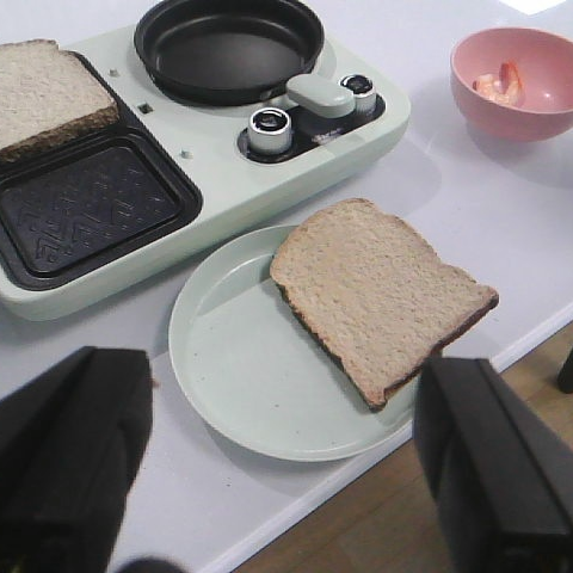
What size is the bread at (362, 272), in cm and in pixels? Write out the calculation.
Actual size ≈ 13.3 cm
Opposite edges: (312, 216), (434, 352)
Size in the image = √((434 − 312)² + (352 − 216)²) = 183 px
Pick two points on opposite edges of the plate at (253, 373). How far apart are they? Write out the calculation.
Actual size ≈ 16.9 cm
Opposite edges: (202, 264), (351, 455)
Size in the image = √((351 − 202)² + (455 − 264)²) = 242 px
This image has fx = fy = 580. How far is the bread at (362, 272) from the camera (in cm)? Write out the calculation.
Distance = focal length × actual size / size in the image = 580 × 13.3 / 183 = 42.2 cm
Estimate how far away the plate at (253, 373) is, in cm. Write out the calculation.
Distance = focal length × actual size / size in the image = 580 × 16.9 / 242 = 40.5 cm
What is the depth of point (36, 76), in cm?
48.7
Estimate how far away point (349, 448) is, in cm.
35.8
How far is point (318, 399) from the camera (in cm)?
38.2
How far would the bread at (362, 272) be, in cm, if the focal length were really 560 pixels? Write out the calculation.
Distance = focal length × actual size / size in the image = 560 × 13.3 / 183 = 40.7 cm
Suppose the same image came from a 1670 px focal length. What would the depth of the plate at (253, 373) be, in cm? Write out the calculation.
Distance = focal length × actual size / size in the image = 1670 × 16.9 / 242 = 116.6 cm
